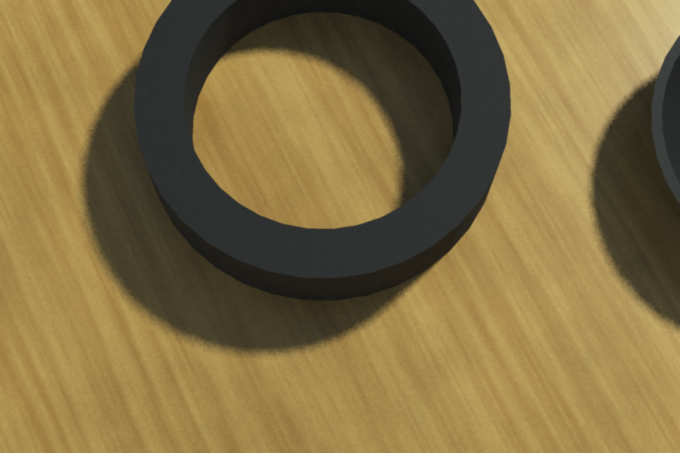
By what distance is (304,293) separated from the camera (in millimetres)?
343

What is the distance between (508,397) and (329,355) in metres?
0.050

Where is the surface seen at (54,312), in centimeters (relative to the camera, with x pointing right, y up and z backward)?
(-7.9, -2.4, -34.9)

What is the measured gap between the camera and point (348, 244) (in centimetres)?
33.1

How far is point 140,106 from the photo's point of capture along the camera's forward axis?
0.342 m

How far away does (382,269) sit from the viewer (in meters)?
0.329

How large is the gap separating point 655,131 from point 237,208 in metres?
0.116

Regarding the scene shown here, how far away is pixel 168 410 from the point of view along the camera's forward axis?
1.119ft

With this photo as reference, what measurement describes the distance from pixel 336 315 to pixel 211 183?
5.1 cm

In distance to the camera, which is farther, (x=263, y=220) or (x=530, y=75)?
(x=530, y=75)

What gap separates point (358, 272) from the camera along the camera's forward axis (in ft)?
1.077

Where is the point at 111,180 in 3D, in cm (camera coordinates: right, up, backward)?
(-6.6, 1.3, -36.1)

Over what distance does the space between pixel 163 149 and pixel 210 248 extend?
30 mm

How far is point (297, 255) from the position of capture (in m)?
0.330

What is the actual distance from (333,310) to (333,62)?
7.6cm

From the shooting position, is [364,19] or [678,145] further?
[364,19]

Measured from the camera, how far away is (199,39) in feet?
1.142

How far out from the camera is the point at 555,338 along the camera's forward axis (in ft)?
1.142

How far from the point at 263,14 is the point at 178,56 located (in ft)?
0.115

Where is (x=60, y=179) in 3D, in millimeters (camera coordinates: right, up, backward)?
(-80, 14, -361)
